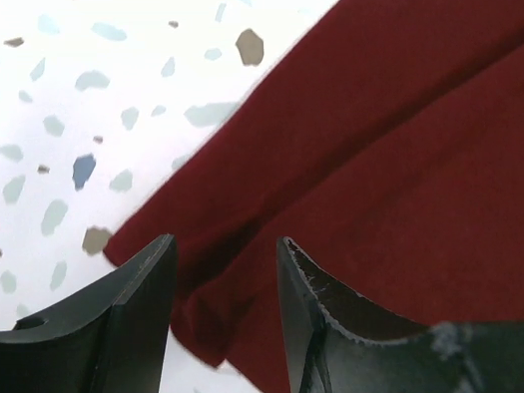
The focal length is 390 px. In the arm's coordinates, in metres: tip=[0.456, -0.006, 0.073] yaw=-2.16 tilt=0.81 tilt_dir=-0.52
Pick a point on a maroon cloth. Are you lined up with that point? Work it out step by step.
Maroon cloth: pixel (396, 147)
Going straight down, the gripper lands at: (235, 225)
Gap right in the picture ≈ 0.080 m
Gap up in the picture ≈ 0.039 m
Picture right, in the arm's axes = (cos(yaw), sin(yaw)) = (cos(-2.16), sin(-2.16)) = (-0.556, -0.831)
Picture up, in the arm's axes = (-sin(yaw), cos(yaw)) = (0.831, -0.556)
Move = gap right * picture right + gap up * picture up = 0.080 * (-0.556, -0.831) + 0.039 * (0.831, -0.556) = (-0.012, -0.088) m
New position = tip + move = (0.456, -0.006) + (-0.012, -0.088) = (0.444, -0.094) m
Length of the move = sqrt((-0.012)^2 + (-0.088)^2) = 0.089 m
Lined up (within 0.02 m)? 0.089 >= 0.02, so no
